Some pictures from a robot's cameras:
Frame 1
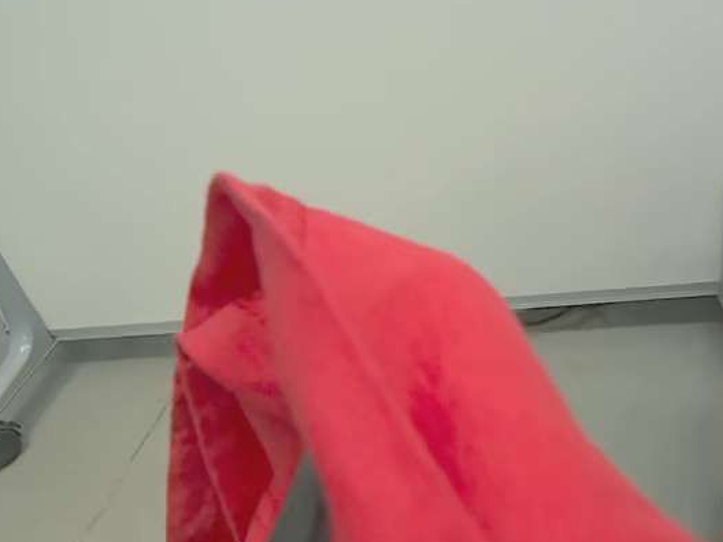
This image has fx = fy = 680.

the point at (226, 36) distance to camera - 69.3 cm
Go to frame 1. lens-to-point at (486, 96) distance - 68.2 cm
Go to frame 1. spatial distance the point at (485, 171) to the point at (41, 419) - 69.9 cm
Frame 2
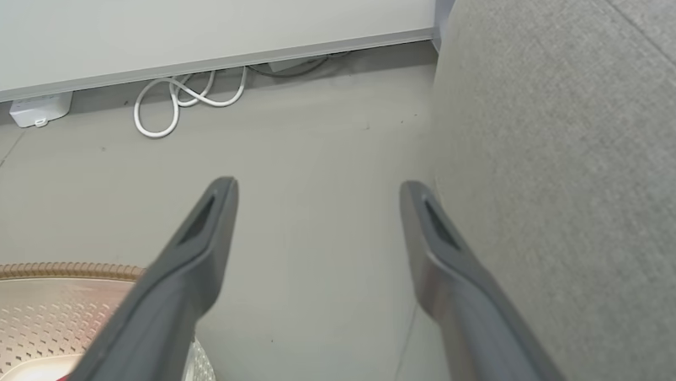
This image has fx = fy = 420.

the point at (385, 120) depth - 62.8 cm
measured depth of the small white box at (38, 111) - 68.7 cm
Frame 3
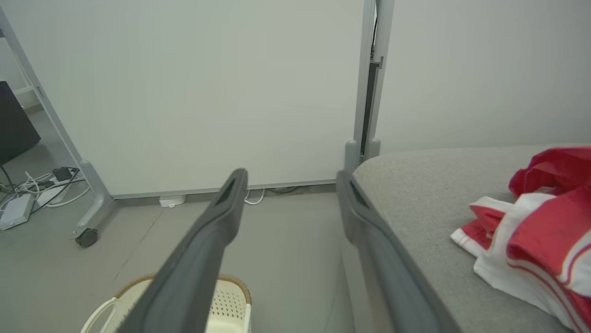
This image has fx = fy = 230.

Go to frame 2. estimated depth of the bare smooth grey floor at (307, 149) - 60.3 cm
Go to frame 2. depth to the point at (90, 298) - 34.1 cm
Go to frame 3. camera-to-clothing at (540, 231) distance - 18.7 cm
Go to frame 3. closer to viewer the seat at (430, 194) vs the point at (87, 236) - the seat at (430, 194)
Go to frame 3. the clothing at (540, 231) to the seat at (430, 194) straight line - 16.2 cm
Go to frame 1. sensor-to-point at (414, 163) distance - 74.1 cm
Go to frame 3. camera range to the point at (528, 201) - 21.1 cm
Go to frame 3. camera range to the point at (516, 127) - 74.2 cm
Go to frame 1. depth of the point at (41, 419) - 96.3 cm
